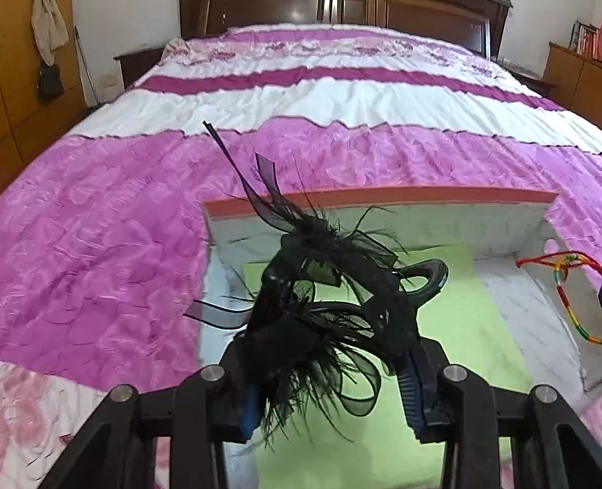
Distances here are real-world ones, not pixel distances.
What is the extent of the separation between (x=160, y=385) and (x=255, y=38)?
137.6cm

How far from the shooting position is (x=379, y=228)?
0.211 m

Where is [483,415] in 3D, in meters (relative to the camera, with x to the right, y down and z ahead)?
(0.040, 0.040, 0.054)

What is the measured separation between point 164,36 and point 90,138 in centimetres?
161.9

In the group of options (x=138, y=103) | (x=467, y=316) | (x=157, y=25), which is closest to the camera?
(x=467, y=316)

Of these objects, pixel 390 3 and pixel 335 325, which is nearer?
pixel 335 325

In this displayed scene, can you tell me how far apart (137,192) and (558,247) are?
42.4cm

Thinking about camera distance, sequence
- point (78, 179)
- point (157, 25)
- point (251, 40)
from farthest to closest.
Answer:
point (157, 25)
point (251, 40)
point (78, 179)

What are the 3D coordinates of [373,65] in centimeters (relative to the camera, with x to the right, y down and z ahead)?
(20.9, -54.2, 81.8)

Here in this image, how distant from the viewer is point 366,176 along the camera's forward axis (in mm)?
338

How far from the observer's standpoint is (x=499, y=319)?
20.5cm

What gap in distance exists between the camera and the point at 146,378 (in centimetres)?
18.1

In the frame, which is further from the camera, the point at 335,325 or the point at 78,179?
the point at 78,179

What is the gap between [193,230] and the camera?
0.901ft

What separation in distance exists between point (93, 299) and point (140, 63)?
1.679 metres

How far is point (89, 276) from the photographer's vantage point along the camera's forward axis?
23.3 centimetres

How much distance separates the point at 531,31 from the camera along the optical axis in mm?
1322

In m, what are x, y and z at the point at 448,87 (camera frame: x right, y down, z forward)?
(0.392, -0.429, 0.701)

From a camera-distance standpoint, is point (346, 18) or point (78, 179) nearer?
point (78, 179)

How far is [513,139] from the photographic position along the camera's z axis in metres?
0.465

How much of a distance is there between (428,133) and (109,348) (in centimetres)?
49.4

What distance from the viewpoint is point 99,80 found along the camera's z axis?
1655 millimetres

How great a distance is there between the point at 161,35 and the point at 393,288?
2.147m
